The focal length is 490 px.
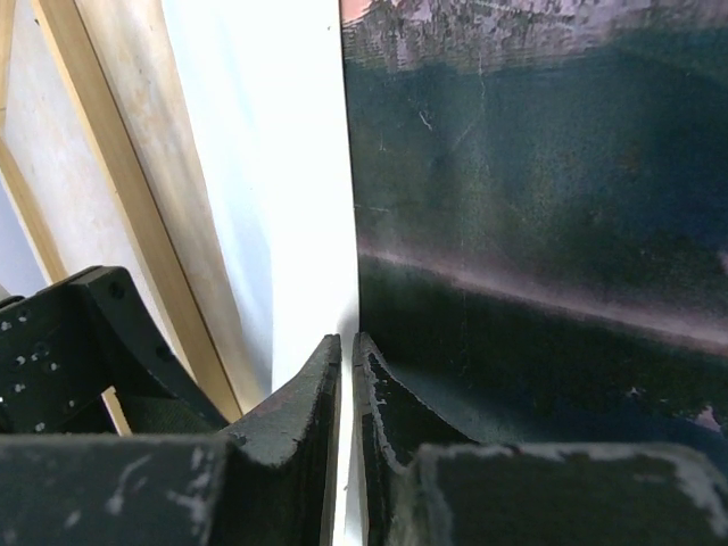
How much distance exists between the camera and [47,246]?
0.581 metres

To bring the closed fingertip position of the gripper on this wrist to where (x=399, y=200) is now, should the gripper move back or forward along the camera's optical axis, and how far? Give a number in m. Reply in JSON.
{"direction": "back", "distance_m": 0.034}

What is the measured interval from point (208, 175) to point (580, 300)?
0.144 meters

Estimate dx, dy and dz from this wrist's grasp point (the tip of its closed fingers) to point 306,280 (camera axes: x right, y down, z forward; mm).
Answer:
(-14, -19, 11)

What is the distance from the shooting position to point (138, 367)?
194mm

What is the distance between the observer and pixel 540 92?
8.1 cm

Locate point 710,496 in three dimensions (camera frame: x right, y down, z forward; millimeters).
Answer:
(23, 15, 32)

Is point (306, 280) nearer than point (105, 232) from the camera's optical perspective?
Yes

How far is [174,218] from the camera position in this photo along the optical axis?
238 mm

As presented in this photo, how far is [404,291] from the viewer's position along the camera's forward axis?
126 millimetres

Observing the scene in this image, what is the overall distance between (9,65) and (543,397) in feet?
1.543

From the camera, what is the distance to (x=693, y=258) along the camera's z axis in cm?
7.3

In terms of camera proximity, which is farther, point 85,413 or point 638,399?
point 85,413

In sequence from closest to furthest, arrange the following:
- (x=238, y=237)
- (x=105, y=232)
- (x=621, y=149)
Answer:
(x=621, y=149), (x=238, y=237), (x=105, y=232)

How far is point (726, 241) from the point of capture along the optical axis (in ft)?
0.227

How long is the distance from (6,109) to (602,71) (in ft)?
1.856

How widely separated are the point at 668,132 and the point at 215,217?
6.39 inches

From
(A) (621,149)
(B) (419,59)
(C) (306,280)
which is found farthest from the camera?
(C) (306,280)

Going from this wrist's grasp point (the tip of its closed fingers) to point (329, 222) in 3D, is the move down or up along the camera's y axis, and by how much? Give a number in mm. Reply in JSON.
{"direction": "up", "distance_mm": 36}

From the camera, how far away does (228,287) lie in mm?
220

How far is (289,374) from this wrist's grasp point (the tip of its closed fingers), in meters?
0.056

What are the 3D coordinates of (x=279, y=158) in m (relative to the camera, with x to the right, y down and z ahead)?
(-0.025, -0.034, 0.145)

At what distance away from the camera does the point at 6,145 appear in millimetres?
538

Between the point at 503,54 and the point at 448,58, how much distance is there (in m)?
0.012

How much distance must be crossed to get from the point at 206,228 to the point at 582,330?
0.546 ft

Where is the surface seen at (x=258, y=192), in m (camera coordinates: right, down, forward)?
(-0.035, -0.026, 0.162)

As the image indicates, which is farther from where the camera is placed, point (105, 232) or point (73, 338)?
point (105, 232)
